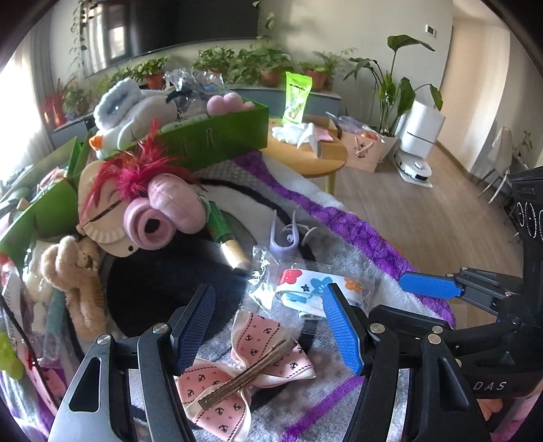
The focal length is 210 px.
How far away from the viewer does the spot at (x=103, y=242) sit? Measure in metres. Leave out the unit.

0.163

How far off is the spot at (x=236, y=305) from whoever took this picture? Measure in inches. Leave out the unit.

6.1

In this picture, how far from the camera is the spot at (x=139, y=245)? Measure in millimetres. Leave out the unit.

160

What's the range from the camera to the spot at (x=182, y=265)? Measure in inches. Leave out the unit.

6.8

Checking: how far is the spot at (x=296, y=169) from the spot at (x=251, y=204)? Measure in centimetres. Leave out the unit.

30.1

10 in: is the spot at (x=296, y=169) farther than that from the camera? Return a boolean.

true

